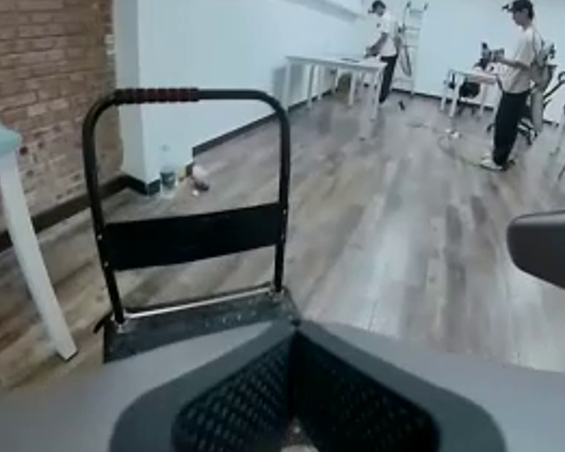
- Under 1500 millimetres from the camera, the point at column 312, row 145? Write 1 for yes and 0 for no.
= 0
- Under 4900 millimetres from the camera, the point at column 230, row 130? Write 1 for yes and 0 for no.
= 1
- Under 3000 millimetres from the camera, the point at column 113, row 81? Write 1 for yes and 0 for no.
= 1
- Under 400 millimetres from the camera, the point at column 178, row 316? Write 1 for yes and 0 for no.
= 0
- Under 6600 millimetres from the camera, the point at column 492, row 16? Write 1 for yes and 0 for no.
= 1
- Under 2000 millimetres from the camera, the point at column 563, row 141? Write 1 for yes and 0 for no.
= 0
